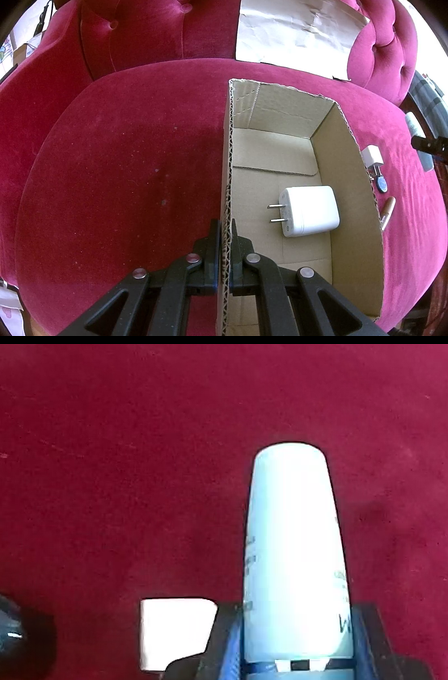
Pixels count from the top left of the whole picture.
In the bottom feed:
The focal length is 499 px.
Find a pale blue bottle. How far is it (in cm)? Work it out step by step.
Position in the image: (296, 616)
Edge pixels: (243, 623), (350, 621)
Size in the image = √((350 − 243)² + (623 − 621)²) = 107 px
Actual size ≈ 2.5 cm
Distance from the camera = focal length × actual size ÷ size in the image = 499 × 2.5 ÷ 107 = 11.7 cm
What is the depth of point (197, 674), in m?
0.091
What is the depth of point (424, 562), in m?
0.218
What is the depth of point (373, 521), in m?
0.228
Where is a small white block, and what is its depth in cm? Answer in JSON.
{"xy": [171, 633], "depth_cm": 18.3}
